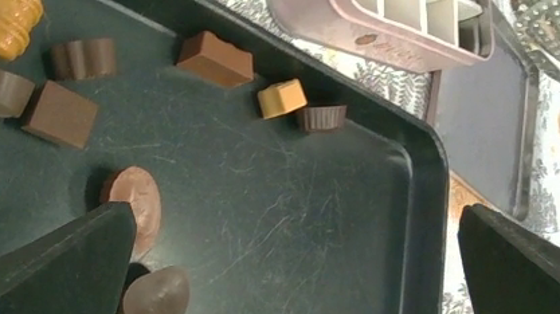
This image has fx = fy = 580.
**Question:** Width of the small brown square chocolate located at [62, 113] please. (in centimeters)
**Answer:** Approx. 2.4 cm.

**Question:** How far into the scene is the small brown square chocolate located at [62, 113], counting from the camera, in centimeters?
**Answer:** Approx. 22.7 cm.

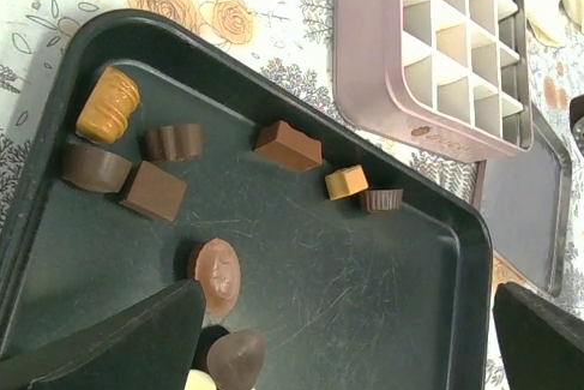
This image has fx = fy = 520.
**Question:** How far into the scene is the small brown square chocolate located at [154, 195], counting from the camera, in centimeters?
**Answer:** Approx. 22.9 cm.

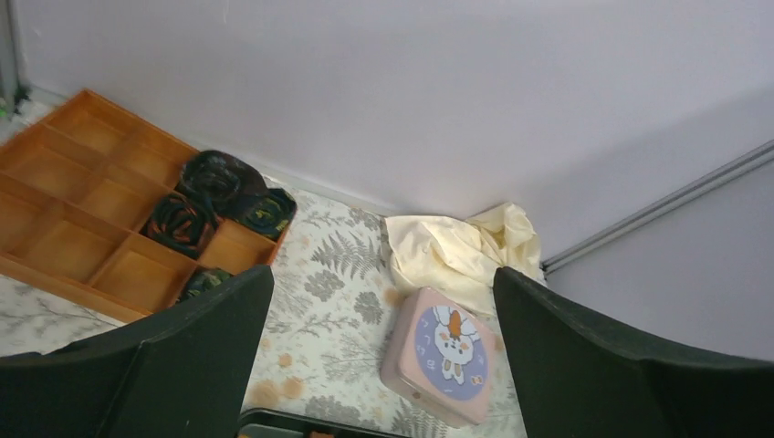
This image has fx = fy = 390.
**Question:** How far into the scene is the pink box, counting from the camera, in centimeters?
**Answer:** Approx. 63.4 cm.

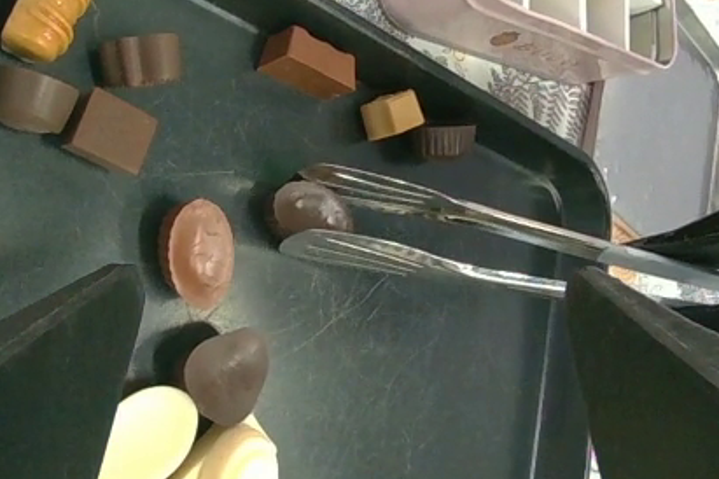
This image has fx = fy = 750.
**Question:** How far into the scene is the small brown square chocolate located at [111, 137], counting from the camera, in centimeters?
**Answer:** Approx. 23.4 cm.

